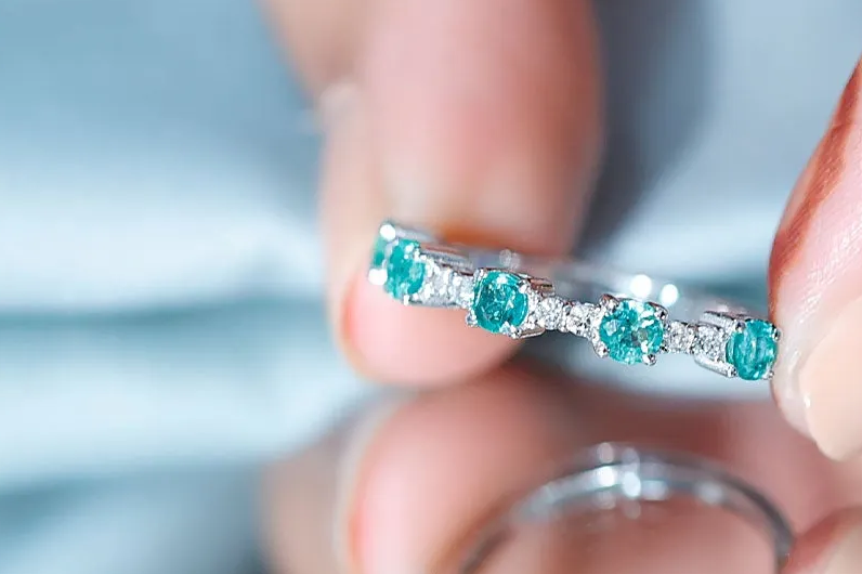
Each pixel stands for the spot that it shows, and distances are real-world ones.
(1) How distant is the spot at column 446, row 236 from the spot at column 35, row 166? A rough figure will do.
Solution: 2 cm
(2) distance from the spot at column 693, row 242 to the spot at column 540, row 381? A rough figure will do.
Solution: 1 cm
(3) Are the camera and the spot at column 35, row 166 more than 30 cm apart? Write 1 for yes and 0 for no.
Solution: 0
